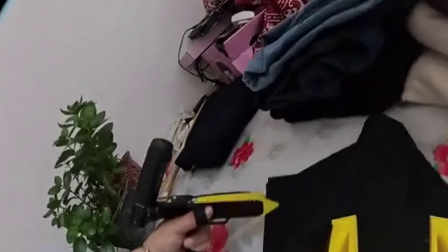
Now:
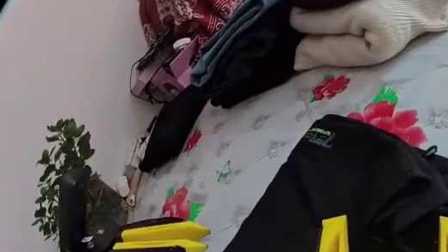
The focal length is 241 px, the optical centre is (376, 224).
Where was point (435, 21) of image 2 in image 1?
out of view
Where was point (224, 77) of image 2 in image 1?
[293, 86]
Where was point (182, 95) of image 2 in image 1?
[236, 86]
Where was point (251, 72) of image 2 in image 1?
[336, 90]
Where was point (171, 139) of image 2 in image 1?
[211, 147]
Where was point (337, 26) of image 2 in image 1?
out of view
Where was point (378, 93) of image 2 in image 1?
out of view
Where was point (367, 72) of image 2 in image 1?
out of view
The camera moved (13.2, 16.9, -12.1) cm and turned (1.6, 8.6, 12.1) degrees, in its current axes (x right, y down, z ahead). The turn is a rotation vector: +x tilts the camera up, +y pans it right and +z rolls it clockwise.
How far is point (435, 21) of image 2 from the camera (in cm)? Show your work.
Match in image 1: out of view, so can't triangulate
Depth ≈ 35.9 cm
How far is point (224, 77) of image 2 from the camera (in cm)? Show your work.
Match in image 1: (293, 86)
Lens distortion: too large to triangulate
Depth ≈ 43.1 cm
